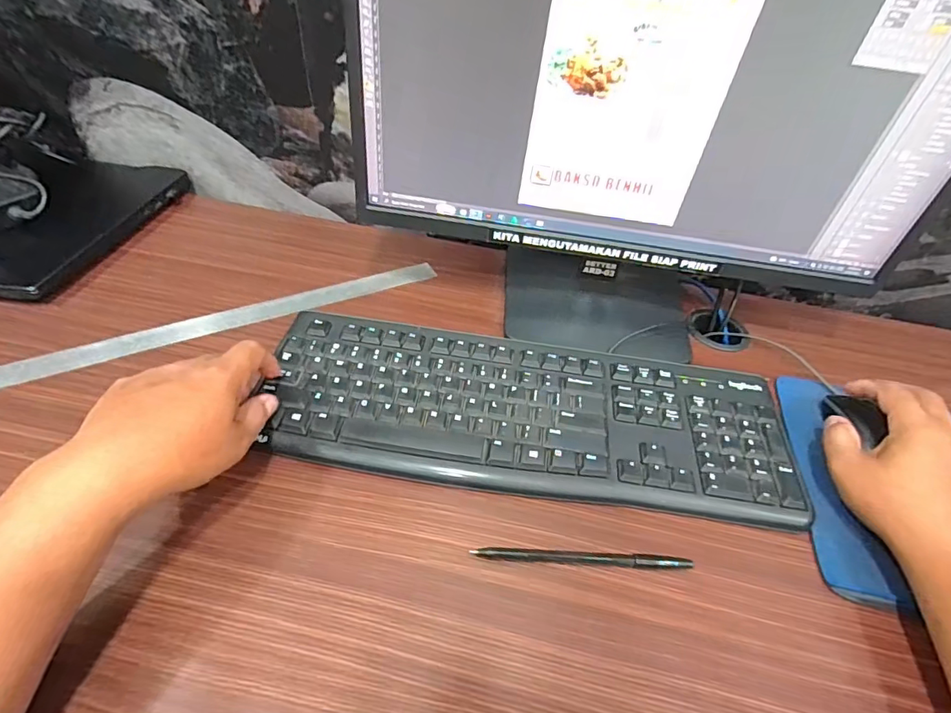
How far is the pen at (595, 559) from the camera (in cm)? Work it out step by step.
Edges: (468, 552), (694, 564)
Physical size parallel to the image plane ≈ 15.5 cm
Size in pixels = sqrt((694 - 468)^2 + (564 - 552)^2) = 226 px
Focal length ≈ 500 px
Depth = focal length * physical size / size in pixels = 500 * 15.5 / 226 = 34.3 cm
